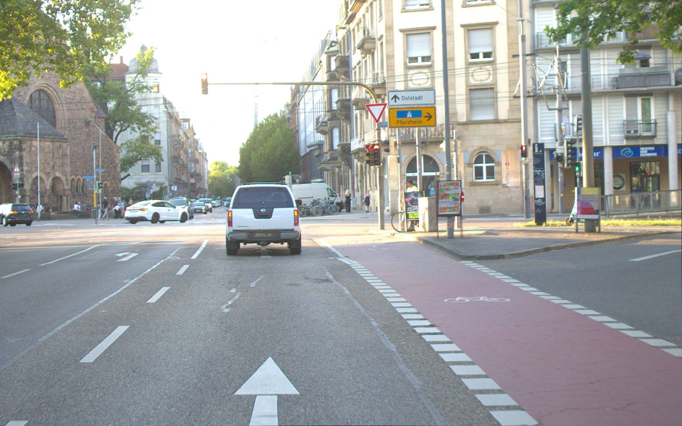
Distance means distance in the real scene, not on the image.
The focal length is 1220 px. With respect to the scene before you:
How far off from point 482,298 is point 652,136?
189 ft

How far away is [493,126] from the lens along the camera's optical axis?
74.3 meters

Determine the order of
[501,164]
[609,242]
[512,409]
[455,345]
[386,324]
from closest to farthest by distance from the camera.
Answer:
[512,409], [455,345], [386,324], [609,242], [501,164]

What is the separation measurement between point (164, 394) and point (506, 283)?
408 inches

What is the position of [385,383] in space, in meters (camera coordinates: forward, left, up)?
(9.48, -0.36, -1.35)

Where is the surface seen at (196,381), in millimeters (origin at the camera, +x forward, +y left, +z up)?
(9570, 1120, -1347)

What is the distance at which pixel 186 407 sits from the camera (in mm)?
8413

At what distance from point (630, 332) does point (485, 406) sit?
4.51m

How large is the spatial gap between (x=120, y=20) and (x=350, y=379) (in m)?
35.4

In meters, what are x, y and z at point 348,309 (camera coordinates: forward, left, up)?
(15.01, -0.12, -1.23)

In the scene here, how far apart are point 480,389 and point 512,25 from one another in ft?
218

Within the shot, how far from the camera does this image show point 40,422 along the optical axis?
785 cm

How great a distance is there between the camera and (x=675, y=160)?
74.6m

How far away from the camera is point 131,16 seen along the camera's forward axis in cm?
4387

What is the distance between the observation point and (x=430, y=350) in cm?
1132

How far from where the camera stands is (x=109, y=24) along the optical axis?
1792 inches

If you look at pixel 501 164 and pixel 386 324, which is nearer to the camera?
pixel 386 324

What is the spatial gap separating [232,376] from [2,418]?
2.22 metres

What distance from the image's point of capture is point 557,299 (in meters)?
16.0

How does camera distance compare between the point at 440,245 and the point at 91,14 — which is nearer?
the point at 440,245

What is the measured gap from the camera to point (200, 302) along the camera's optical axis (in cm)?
1623

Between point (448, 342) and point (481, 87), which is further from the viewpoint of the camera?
point (481, 87)

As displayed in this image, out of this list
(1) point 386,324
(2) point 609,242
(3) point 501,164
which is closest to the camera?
(1) point 386,324
